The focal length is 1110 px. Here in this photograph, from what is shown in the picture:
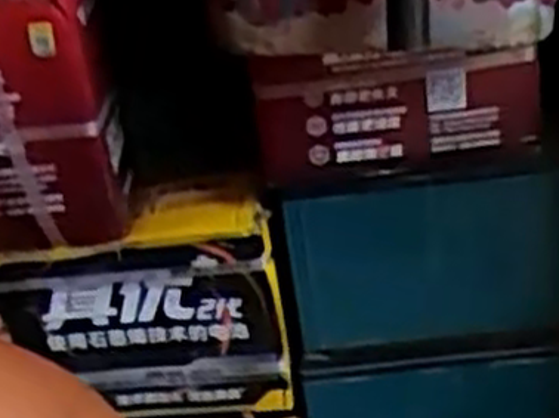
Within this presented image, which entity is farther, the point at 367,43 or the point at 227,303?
the point at 227,303

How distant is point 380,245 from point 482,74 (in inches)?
6.83

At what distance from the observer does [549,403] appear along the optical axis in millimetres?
901

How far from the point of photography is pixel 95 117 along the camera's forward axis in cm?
79.1

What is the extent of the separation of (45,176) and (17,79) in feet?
0.258

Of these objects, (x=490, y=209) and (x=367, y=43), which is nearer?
(x=367, y=43)

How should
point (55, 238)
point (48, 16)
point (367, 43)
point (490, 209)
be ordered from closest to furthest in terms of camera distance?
point (367, 43)
point (48, 16)
point (55, 238)
point (490, 209)

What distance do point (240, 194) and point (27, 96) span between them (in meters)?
0.173

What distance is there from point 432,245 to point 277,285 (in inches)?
5.67

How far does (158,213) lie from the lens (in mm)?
869

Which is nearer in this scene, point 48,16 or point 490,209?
point 48,16

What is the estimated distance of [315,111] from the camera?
0.781 metres

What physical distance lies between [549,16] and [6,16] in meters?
0.358

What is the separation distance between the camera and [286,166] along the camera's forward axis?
806mm

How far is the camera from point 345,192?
824mm

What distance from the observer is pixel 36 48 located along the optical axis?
765 mm

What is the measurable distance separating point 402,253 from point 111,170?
0.801ft

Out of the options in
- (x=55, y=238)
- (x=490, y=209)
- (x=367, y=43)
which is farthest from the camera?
(x=490, y=209)

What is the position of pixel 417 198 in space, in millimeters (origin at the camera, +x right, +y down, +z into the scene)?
(108, -8, 865)

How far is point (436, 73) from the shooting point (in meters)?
0.756

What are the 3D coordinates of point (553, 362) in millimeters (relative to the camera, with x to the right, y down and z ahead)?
(220, 123, 885)

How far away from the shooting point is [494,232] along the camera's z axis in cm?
99.6

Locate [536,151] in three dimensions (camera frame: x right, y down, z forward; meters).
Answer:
(0.186, -0.042, 0.799)
